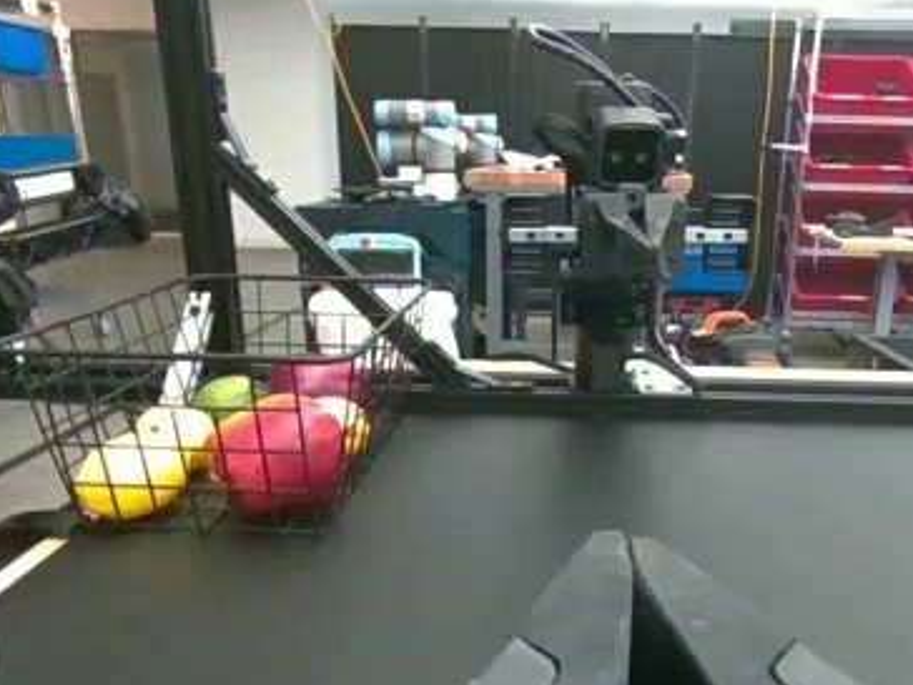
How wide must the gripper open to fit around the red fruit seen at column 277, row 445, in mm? roughly 79 millimetres
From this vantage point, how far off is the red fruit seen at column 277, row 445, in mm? roughly 512 millimetres
